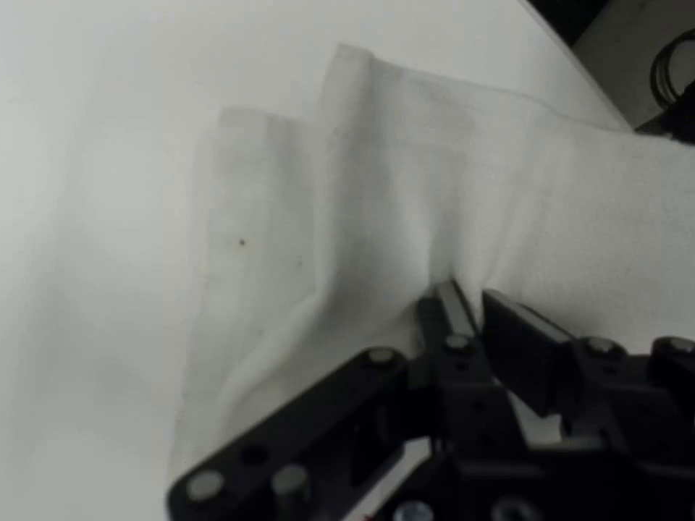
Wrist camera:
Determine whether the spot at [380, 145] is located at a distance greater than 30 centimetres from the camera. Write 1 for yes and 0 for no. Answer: 0
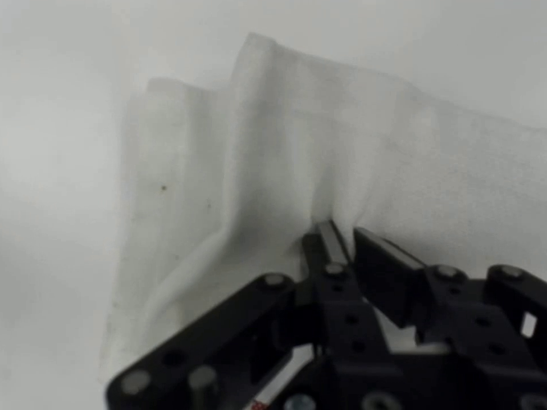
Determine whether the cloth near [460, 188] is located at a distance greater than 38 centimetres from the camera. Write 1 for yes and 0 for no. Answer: 0
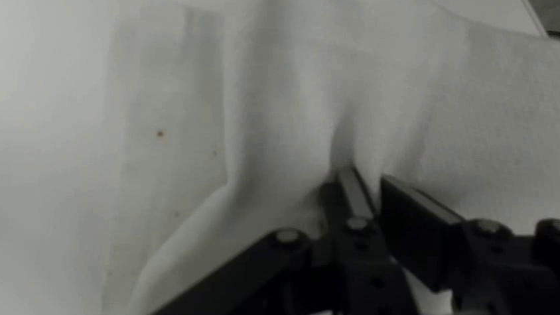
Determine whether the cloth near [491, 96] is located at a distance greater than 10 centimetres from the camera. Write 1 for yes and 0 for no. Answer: 1
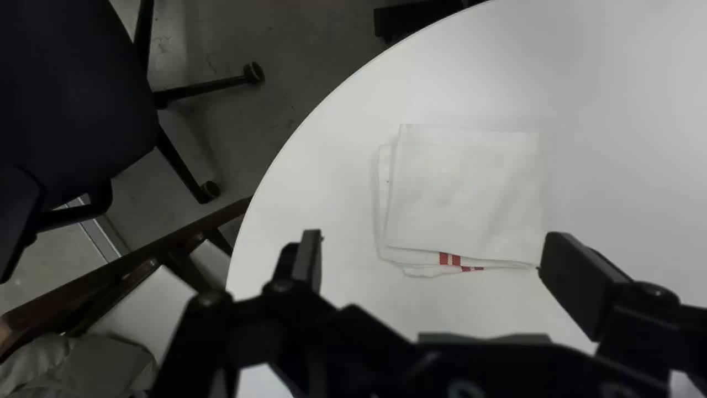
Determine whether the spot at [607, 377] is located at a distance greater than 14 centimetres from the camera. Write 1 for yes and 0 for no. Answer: 0
